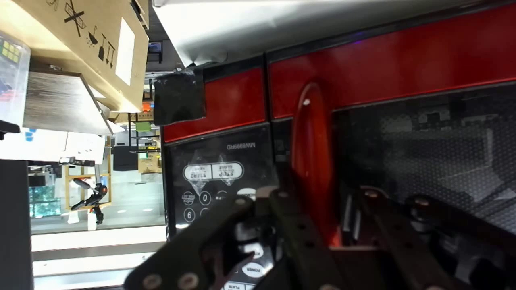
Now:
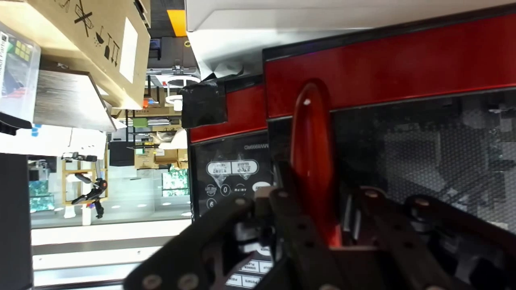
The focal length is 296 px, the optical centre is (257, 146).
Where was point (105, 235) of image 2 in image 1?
[110, 240]
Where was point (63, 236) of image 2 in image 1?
[69, 241]
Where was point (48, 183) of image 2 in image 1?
[55, 188]
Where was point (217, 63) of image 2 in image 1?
[198, 51]
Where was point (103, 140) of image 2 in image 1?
[101, 144]
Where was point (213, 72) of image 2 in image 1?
[193, 62]
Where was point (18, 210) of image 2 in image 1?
[17, 216]
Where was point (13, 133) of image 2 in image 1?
[1, 138]
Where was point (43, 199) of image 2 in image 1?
[51, 204]
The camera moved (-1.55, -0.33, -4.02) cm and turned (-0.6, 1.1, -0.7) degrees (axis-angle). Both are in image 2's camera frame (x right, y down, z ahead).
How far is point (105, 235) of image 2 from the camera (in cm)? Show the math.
In image 1: (110, 240)
Lens distortion: small
Without the rotation = (110, 240) rotated by (0.6, -1.1, 0.7) degrees = (102, 236)
Shift in x = 102 - 105 = -3 px, too small to triangulate
Depth by eye ≈ 423.5 cm
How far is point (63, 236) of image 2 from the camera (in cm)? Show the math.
In image 1: (69, 241)
Lens distortion: small
Without the rotation = (69, 241) rotated by (0.6, -1.1, 0.7) degrees = (60, 236)
Shift in x = 60 - 63 = -3 px, too small to triangulate
Depth by eye ≈ 415.7 cm
